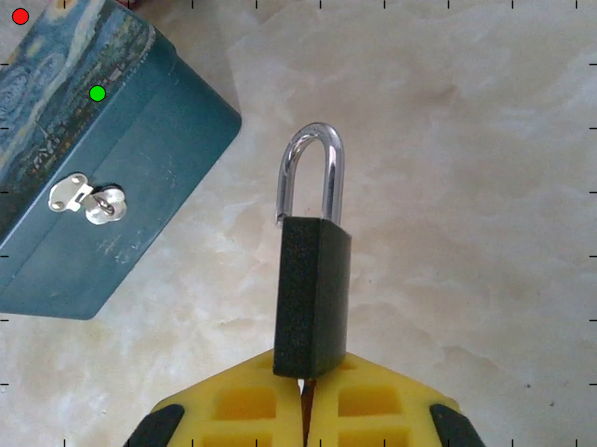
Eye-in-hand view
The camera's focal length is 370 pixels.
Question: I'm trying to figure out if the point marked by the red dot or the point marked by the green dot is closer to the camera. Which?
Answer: I'd say the point marked by the green dot.

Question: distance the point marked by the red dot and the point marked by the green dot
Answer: They're about 44.5cm apart.

